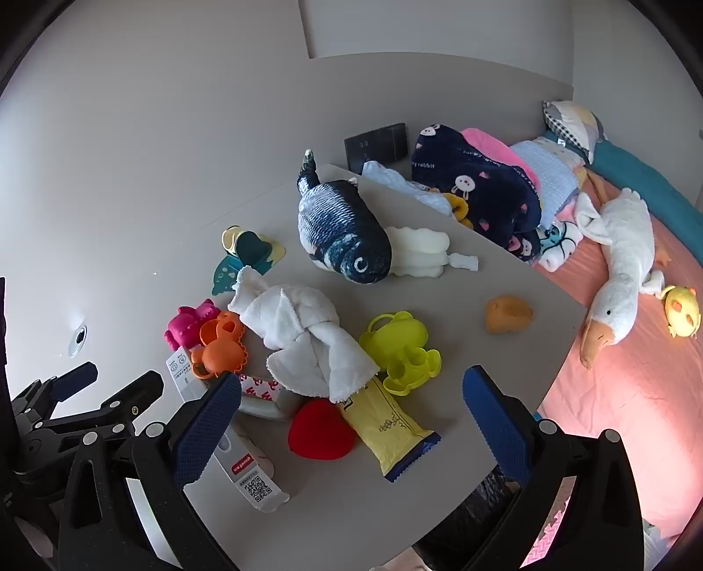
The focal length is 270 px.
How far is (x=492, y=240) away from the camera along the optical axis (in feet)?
1.43

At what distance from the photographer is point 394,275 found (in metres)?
0.28

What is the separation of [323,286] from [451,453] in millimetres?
202

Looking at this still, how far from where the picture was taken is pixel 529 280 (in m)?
0.25

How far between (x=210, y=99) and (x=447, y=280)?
410 mm

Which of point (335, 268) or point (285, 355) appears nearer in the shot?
point (285, 355)

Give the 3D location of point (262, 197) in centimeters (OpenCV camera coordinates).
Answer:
(-15.4, -16.9, 43.0)

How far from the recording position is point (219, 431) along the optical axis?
7.8 cm

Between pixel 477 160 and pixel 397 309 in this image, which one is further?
pixel 477 160

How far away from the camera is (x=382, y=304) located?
259 mm

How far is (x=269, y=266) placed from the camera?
314 mm

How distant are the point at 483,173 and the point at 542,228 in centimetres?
29.6

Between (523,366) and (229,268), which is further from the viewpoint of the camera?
(229,268)

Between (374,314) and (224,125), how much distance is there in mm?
359

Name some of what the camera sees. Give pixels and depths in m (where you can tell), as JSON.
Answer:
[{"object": "white towel", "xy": [303, 338], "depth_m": 0.192}, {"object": "plush fish", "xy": [343, 233], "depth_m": 0.237}, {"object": "orange sponge", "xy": [508, 314], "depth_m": 0.198}, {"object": "yellow wrapper", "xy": [387, 428], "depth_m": 0.167}, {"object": "red-and-white printed wrapper", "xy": [264, 393], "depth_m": 0.200}, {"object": "plush goose", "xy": [624, 268]}]

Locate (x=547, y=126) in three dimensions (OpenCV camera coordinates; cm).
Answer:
(118.9, -102.2, 105.7)

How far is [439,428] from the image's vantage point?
0.18 metres

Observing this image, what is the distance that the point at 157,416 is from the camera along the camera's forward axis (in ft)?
0.66
